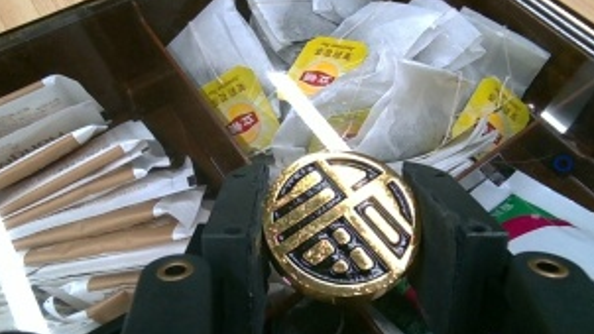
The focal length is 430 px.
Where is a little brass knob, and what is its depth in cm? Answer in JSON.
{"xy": [341, 217], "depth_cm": 8.7}
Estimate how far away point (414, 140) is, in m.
0.150
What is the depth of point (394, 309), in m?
0.109
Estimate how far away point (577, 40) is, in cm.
15.4
